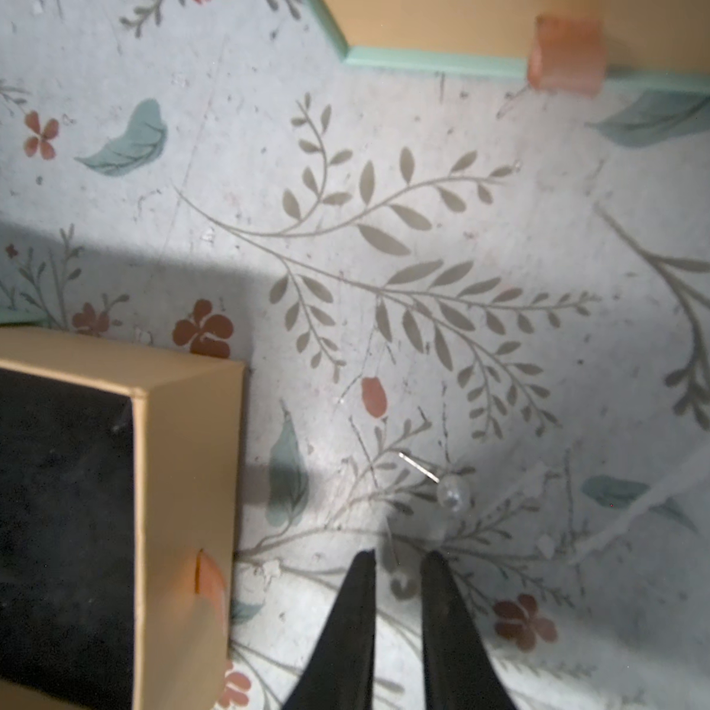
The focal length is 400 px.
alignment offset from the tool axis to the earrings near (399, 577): 0.1 centimetres left; 0.7 centimetres down.
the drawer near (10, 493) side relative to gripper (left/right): Left.
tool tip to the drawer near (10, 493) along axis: 0.9 centimetres.
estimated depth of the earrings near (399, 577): 10.2 centimetres.
